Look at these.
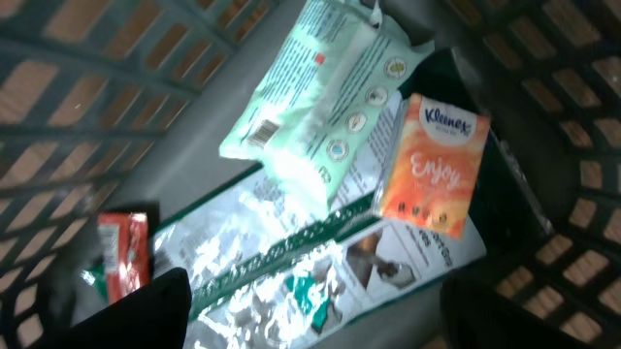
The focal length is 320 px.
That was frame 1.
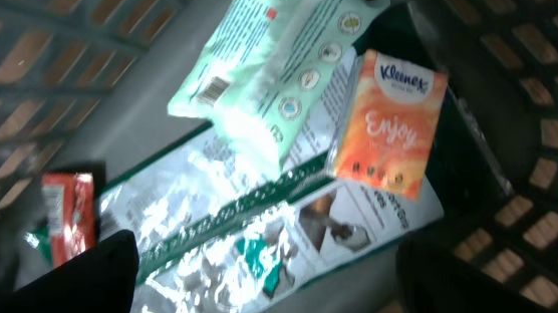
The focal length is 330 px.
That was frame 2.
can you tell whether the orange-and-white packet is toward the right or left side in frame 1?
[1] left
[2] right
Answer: 2
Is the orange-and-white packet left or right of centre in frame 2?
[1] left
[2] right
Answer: 2
